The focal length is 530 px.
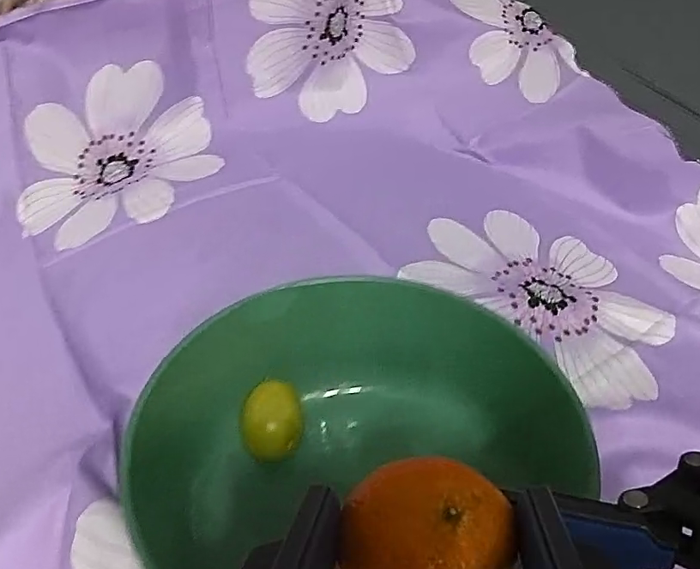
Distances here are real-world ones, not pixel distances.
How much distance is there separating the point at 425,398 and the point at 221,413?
11.8 centimetres

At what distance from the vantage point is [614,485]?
267 millimetres

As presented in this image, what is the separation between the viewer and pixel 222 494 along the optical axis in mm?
259

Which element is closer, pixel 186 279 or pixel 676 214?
pixel 186 279

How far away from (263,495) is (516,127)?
1.784ft

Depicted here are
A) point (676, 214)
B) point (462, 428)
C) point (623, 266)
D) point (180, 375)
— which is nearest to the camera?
point (180, 375)

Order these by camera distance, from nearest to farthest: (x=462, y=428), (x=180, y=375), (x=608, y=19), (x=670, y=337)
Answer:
(x=180, y=375) → (x=462, y=428) → (x=670, y=337) → (x=608, y=19)

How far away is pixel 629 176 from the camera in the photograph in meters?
0.542

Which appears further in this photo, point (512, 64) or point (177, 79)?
point (512, 64)

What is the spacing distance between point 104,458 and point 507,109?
23.93 inches

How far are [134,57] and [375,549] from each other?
586mm

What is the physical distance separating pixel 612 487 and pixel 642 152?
41.7cm

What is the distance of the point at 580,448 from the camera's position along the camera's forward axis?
0.673 ft

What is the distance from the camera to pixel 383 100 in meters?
0.665

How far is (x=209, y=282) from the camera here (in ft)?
1.302

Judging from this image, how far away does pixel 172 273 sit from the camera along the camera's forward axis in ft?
1.326

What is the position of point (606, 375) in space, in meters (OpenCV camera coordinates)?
(0.188, 0.064, 0.350)

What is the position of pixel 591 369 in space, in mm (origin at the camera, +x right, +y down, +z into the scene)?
(176, 59, 352)

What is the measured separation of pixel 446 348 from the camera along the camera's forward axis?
28.8 centimetres

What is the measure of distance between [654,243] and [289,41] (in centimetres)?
49.6

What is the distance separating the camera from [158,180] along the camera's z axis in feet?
1.720

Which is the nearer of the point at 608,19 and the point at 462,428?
the point at 462,428

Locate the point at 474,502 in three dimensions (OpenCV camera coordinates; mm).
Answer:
(26, 46, 103)
